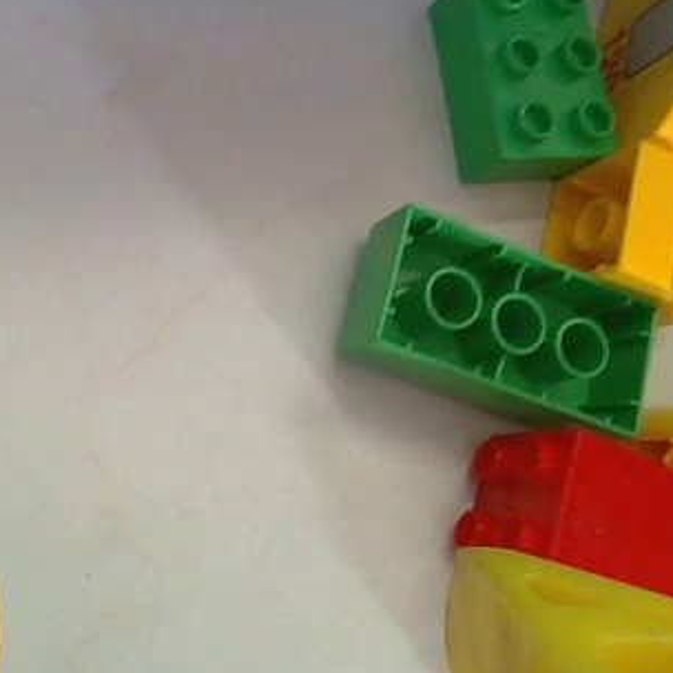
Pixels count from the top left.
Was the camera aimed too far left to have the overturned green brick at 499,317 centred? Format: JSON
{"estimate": "yes"}
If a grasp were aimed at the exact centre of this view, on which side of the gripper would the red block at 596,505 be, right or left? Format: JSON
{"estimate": "right"}
